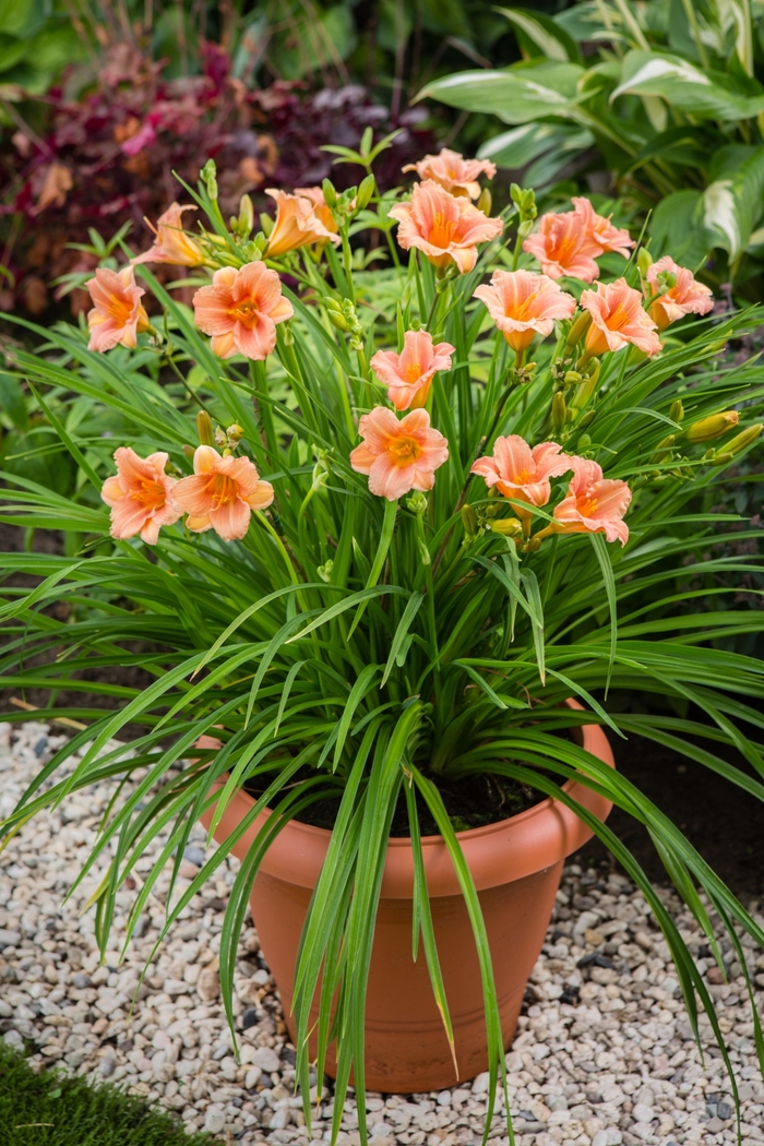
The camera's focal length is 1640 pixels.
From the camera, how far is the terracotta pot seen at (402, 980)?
Approximately 1.43 m.

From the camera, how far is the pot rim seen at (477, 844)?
Approximately 1.37 m.

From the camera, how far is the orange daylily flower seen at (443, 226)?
Approximately 1.31 m.

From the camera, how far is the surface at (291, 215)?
Approximately 1.32 m.

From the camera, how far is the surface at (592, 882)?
Approximately 1.80 m.

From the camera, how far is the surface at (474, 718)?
Approximately 1.44 m.

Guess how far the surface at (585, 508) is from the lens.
Approximately 1.24 m.

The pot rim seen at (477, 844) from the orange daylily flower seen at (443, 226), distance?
Approximately 0.51 m.

